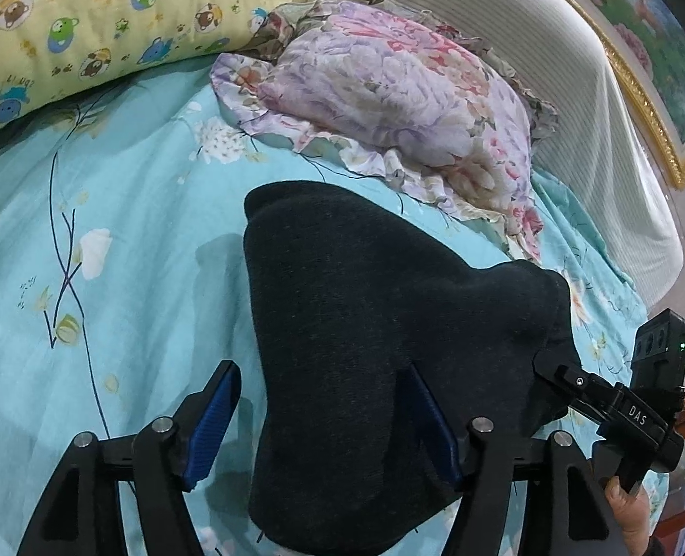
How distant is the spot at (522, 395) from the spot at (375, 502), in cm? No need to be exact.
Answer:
12 centimeters
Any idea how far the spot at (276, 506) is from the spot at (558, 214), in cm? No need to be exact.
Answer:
58 centimeters
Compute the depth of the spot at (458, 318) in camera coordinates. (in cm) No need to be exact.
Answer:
13 centimeters
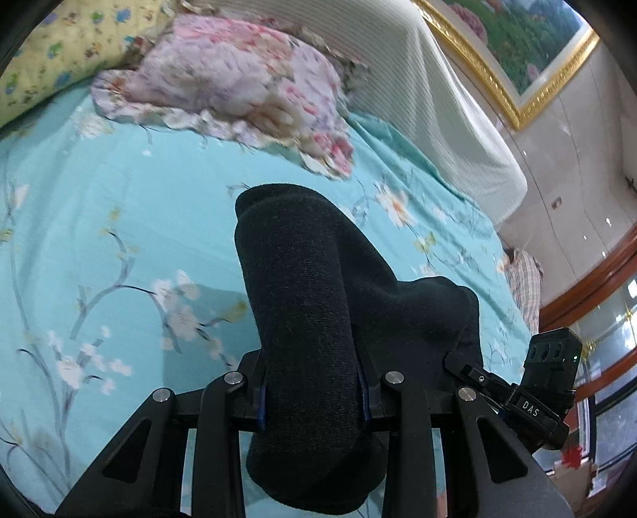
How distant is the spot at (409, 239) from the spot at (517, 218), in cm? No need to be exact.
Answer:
140 centimeters
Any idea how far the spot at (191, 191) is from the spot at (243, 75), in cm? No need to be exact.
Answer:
21 centimeters
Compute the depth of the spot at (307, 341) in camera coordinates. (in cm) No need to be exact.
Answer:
9 centimeters
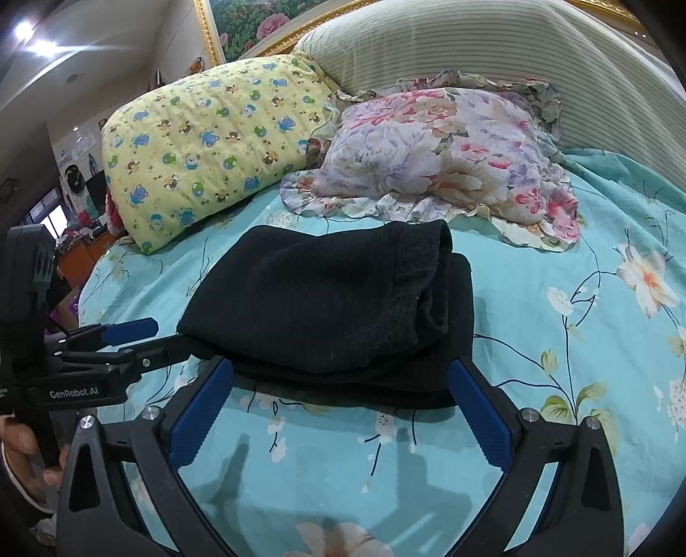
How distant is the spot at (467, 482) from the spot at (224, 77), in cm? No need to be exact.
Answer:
73 centimeters
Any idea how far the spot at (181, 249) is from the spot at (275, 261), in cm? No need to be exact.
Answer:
31 centimeters
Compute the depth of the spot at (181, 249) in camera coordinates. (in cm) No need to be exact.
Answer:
42 centimeters
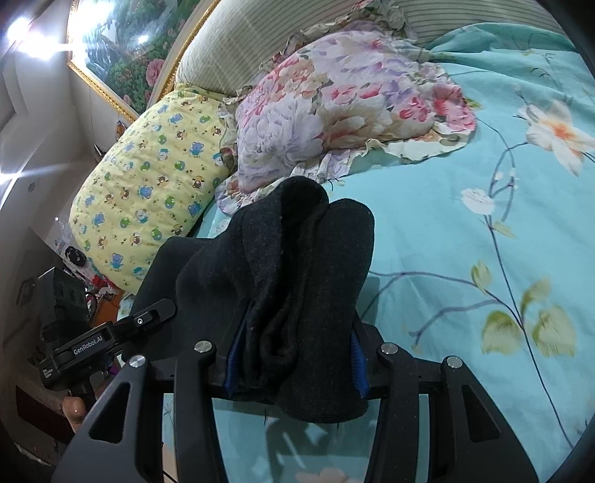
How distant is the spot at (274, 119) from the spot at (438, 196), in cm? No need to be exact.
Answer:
28 centimeters
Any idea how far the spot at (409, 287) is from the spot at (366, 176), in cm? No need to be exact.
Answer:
15 centimeters
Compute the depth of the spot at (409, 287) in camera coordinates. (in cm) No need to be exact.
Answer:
17 centimeters
